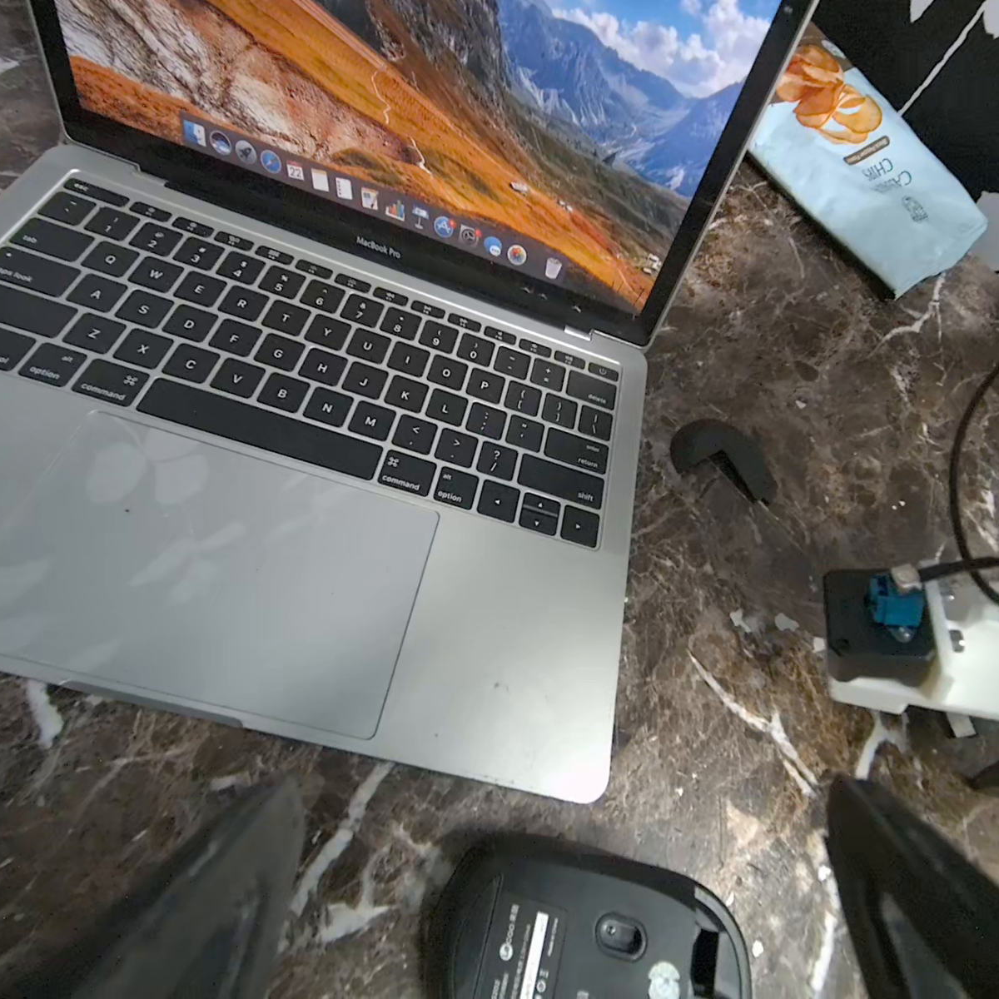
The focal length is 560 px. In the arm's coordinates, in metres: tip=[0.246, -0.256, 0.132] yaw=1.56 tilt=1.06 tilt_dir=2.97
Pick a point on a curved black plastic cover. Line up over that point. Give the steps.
Curved black plastic cover: at (715, 448)
Where the gripper would land: (466, 835)
Error right in the picture ≈ 0.115 m
Error up in the picture ≈ 0.167 m
Picture right, in the arm's axes = (cos(yaw), sin(yaw)) = (cos(1.56), sin(1.56)) = (0.011, 1.000)
Picture up, in the arm's axes = (-sin(yaw), cos(yaw)) = (-1.000, 0.011)
Move = error right · picture right + error up · picture up = 0.115 · (0.011, 1.000) + 0.167 · (-1.000, 0.011) = (-0.166, 0.117) m
New position = tip + move = (0.246, -0.256) + (-0.166, 0.117) = (0.080, -0.139) m
Distance to move = √((-0.166)² + 0.117²) = 0.203 m
Lined up to begin with (within 0.02 m)? 0.203 ≥ 0.02, so no
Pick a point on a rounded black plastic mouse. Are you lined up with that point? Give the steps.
Rounded black plastic mouse: at (581, 935)
Where the gripper would land: (466, 835)
Error right in the picture ≈ 0.032 m
Error up in the picture ≈ -0.025 m
Picture right, in the arm's axes = (cos(yaw), sin(yaw)) = (cos(1.56), sin(1.56)) = (0.011, 1.000)
Picture up, in the arm's axes = (-sin(yaw), cos(yaw)) = (-1.000, 0.011)
Move = error right · picture right + error up · picture up = 0.032 · (0.011, 1.000) + (-0.025) · (-1.000, 0.011) = (0.025, 0.032) m
New position = tip + move = (0.246, -0.256) + (0.025, 0.032) = (0.271, -0.224) m
Distance to move = √(0.025² + 0.032²) = 0.041 m
Lined up (within 0.02 m)? 0.041 ≥ 0.02, so no
